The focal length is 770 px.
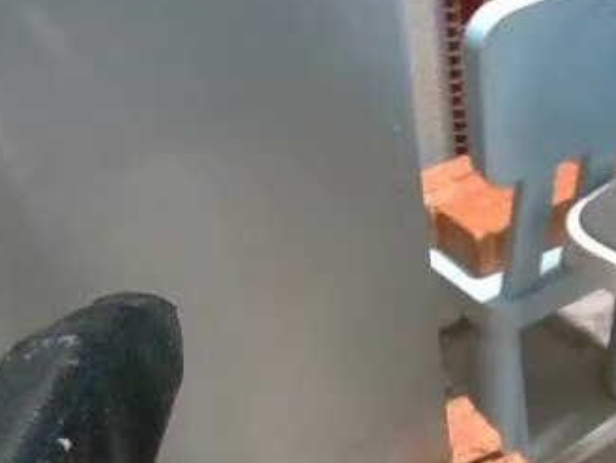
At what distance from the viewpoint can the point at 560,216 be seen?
850 mm

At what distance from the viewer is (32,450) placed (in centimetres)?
6.4

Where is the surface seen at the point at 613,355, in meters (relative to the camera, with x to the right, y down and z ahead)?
(0.369, 0.149, 0.875)

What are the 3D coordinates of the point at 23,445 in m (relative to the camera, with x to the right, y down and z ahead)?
(-0.024, 0.018, 0.064)

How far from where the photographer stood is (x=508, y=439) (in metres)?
0.95

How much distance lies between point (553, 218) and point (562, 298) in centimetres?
9.4

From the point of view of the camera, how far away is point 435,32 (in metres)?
1.02

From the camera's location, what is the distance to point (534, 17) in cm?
66.4

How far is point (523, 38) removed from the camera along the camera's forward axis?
66.7 cm

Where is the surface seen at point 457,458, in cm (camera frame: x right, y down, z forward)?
(16.8, 25.5, 82.0)

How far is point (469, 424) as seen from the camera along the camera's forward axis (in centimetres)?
86.7

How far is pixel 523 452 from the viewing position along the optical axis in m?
0.93

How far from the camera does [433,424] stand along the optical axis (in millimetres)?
715
